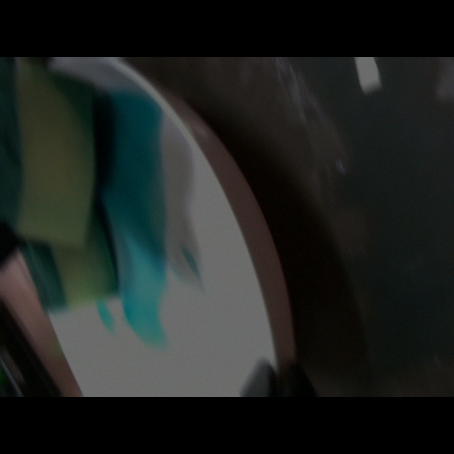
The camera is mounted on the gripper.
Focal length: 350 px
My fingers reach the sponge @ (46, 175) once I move 3.5 inches to the left, 1.6 inches up and 2.3 inches forward.
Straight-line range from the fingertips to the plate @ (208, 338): 2.2 inches.
